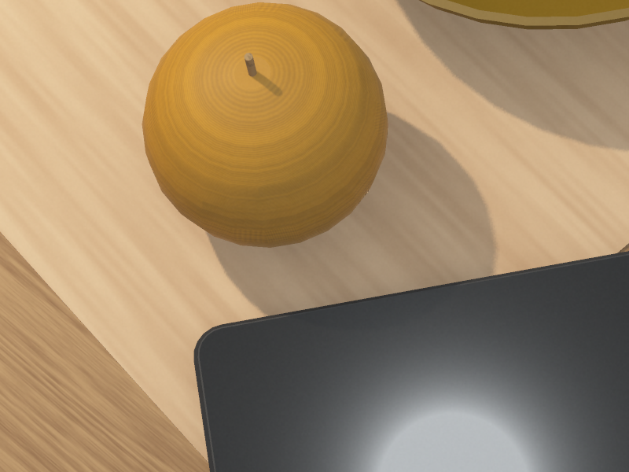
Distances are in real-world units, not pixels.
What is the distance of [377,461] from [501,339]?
0.054 metres

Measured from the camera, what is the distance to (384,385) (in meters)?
0.730

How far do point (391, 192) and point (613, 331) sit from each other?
0.086 meters

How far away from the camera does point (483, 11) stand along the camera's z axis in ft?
2.411

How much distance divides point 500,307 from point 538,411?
3.5 centimetres

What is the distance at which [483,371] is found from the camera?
729mm

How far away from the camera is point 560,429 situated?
0.720 metres

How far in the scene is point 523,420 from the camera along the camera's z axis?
722 mm

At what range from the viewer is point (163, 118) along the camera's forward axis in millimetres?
718

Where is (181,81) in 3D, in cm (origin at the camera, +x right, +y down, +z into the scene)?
(-3.9, -4.6, 71.5)

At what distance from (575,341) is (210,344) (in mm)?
111

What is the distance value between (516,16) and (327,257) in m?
0.096

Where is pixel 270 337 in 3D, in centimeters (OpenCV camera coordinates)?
(-1.4, 3.1, 74.0)

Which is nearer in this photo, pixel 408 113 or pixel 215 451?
pixel 215 451

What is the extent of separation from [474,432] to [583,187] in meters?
0.091

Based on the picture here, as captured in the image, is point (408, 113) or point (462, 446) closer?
point (462, 446)

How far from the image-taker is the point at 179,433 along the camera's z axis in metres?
0.740

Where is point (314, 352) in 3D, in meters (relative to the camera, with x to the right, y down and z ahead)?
(0.000, 0.035, 0.737)

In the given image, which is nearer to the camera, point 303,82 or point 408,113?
point 303,82

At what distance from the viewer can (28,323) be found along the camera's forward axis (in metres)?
0.759

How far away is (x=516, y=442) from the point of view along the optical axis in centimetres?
71.9
